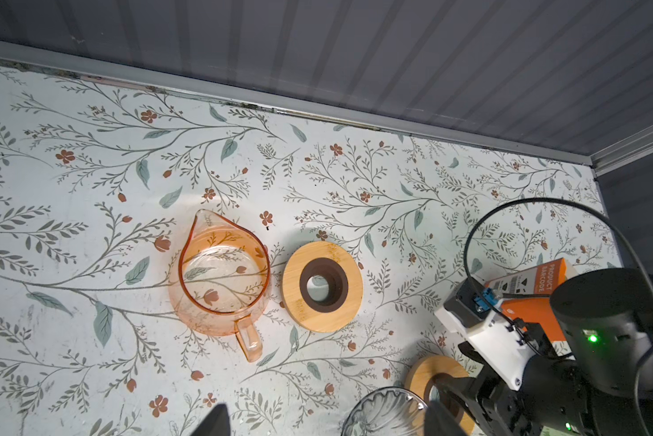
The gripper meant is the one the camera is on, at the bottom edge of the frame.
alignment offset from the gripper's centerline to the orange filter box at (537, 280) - Right: 275 millimeters / down: 118 millimeters
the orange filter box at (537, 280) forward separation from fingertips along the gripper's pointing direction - 261 millimeters
